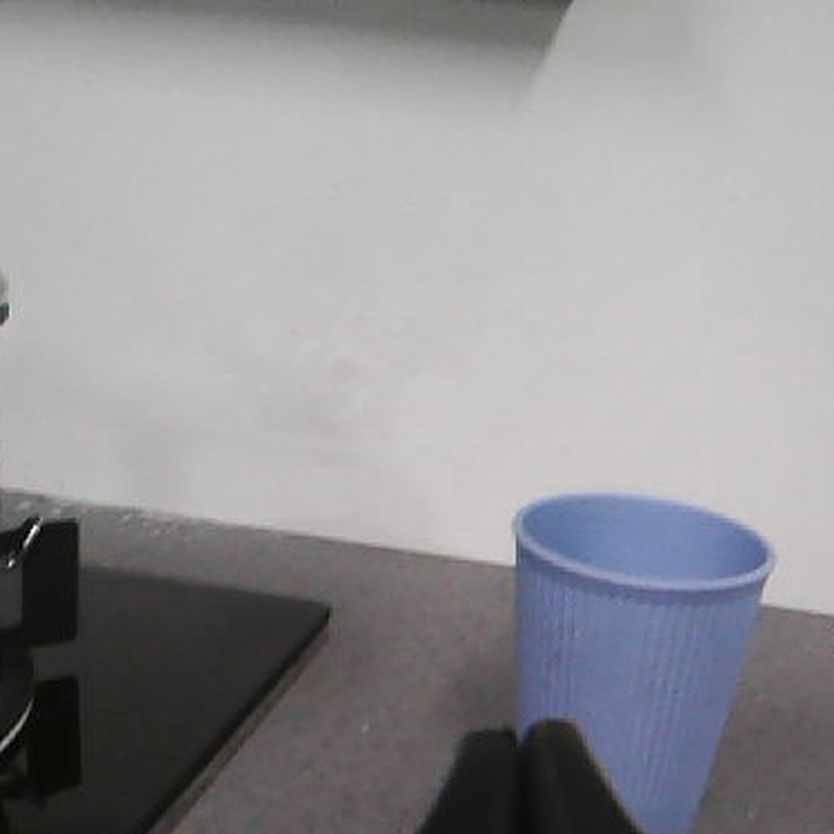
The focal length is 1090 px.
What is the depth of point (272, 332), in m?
0.58
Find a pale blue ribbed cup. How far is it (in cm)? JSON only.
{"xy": [639, 588], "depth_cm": 30.1}
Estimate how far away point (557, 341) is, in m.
0.56
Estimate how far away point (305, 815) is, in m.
0.37
